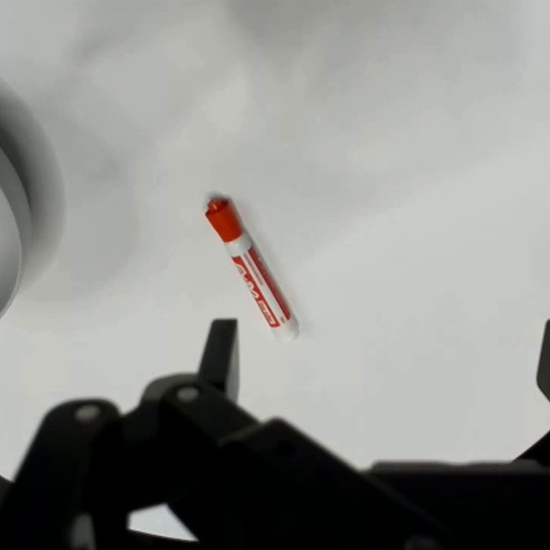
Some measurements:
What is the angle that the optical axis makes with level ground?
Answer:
roughly 59 degrees
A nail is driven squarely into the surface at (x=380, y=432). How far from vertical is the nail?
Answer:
roughly 0 degrees
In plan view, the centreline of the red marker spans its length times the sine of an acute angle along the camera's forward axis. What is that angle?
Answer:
roughly 64 degrees
